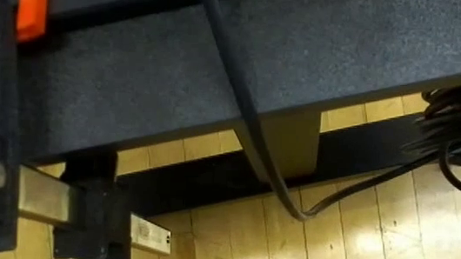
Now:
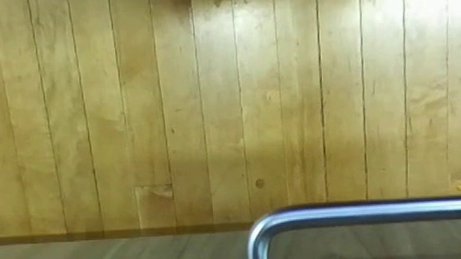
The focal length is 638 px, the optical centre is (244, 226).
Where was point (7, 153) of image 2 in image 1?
out of view
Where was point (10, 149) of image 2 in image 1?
out of view
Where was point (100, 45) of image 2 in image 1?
out of view
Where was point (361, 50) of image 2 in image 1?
out of view
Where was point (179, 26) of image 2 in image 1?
out of view
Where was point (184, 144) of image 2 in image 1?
out of view
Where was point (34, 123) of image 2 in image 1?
out of view
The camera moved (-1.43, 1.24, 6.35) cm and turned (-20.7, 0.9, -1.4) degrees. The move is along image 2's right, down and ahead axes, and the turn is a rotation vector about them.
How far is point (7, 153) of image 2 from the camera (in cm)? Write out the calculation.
In image 1: out of view, so can't triangulate
Estimated depth ≈ 95.7 cm
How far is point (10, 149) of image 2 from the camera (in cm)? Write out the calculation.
In image 1: out of view, so can't triangulate
Estimated depth ≈ 95.5 cm
